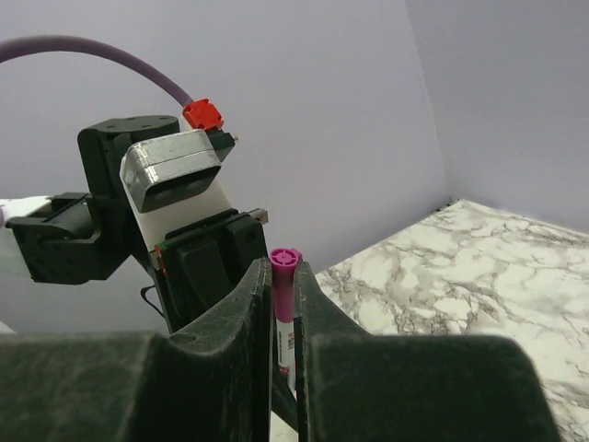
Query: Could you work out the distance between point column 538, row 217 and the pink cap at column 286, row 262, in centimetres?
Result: 69.2 cm
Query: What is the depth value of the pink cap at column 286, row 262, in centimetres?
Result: 14.1 cm
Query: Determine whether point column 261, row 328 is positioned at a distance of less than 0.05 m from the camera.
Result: no
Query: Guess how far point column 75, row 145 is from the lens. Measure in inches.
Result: 23.7 in
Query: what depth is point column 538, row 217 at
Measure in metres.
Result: 0.663 m
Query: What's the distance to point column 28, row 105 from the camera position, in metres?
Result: 0.566 m
